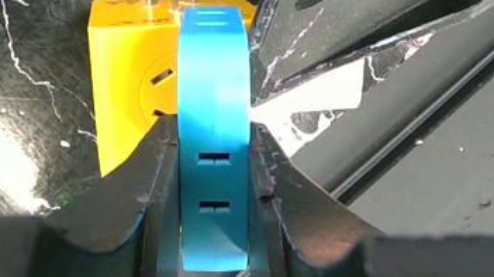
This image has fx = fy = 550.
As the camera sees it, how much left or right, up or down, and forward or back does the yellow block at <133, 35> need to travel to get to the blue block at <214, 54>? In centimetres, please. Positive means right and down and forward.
(2.6, 0.6, -4.9)
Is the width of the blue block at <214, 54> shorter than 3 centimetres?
Yes.
